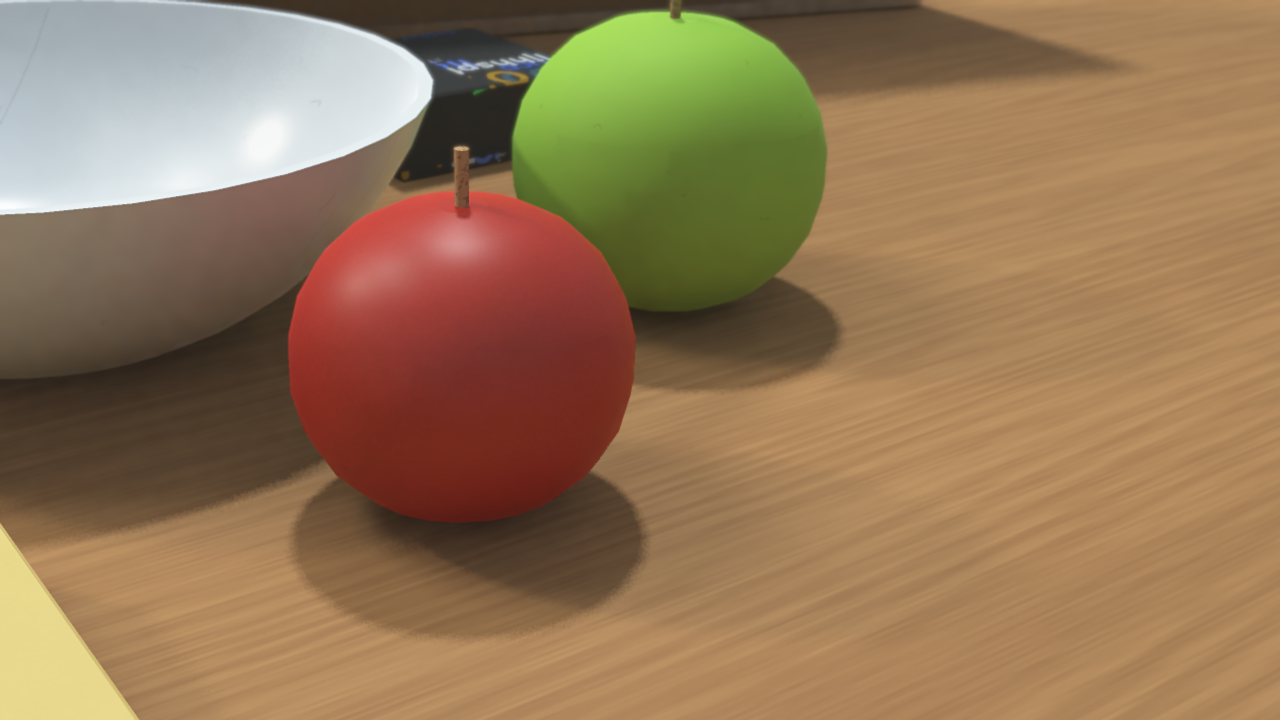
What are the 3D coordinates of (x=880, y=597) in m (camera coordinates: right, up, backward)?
(0.041, -0.041, -0.291)

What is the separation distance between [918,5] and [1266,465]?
1.381 ft

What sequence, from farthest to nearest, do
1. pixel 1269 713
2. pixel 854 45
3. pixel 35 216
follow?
pixel 854 45, pixel 35 216, pixel 1269 713

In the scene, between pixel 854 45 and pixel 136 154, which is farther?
pixel 854 45

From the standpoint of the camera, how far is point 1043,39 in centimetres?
68.0

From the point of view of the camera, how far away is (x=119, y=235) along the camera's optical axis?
30.8cm

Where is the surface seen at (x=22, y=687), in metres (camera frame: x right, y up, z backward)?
(-0.076, -0.041, -0.211)

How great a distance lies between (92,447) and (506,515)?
0.090 meters

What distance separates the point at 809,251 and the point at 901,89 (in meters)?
0.175

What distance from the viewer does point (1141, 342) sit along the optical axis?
1.304ft

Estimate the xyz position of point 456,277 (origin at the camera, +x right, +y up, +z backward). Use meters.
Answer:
(-0.030, 0.014, -0.280)

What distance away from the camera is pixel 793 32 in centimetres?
67.7

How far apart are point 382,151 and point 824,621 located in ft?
0.449

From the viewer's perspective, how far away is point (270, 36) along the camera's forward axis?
0.443 meters

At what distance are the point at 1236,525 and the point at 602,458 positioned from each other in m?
0.120

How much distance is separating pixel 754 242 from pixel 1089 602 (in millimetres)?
120

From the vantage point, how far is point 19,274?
0.307 metres

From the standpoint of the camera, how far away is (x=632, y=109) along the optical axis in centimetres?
36.5

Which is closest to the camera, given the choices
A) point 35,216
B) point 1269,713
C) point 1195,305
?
point 1269,713

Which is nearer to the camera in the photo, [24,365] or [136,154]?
[24,365]

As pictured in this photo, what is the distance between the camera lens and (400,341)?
10.92 inches

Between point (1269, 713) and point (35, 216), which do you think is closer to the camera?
point (1269, 713)

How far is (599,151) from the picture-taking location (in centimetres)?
36.7
